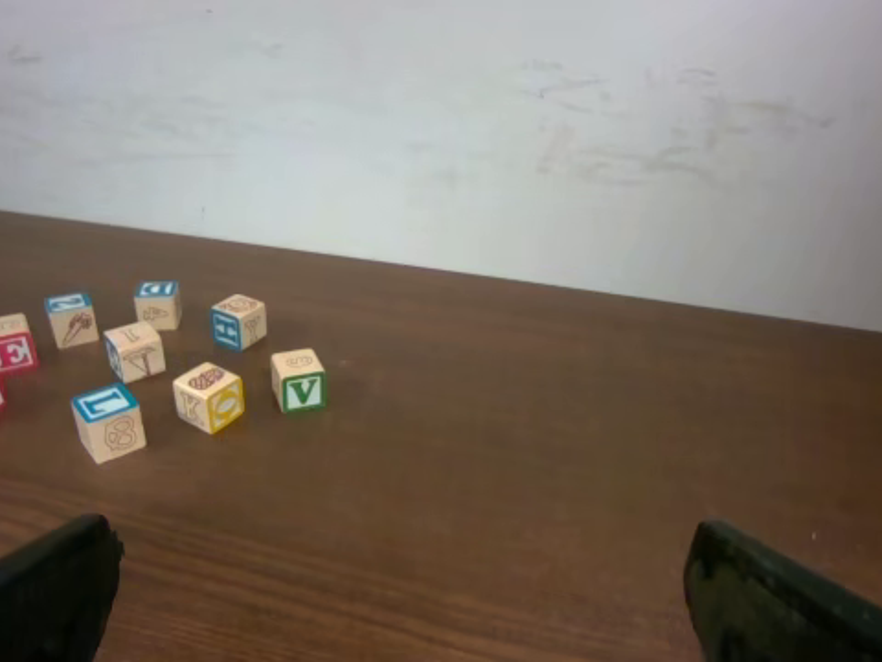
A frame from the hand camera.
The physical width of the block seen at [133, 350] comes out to 3.6 cm.
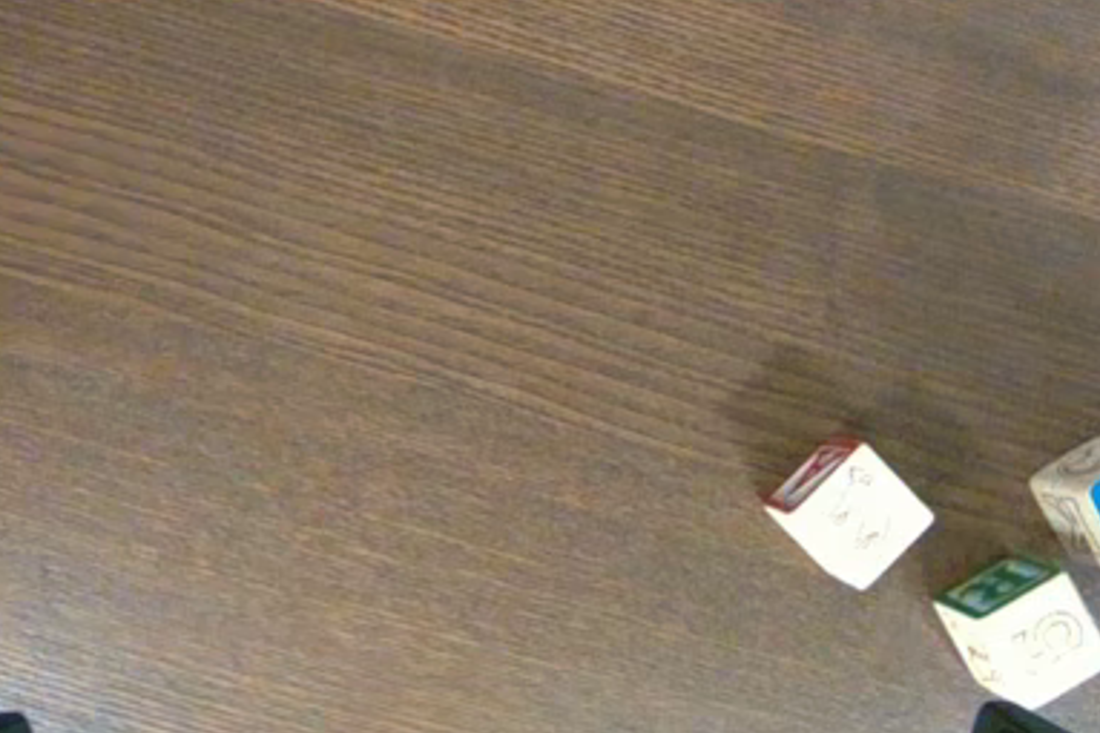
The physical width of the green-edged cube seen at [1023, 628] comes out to 3.8 cm.
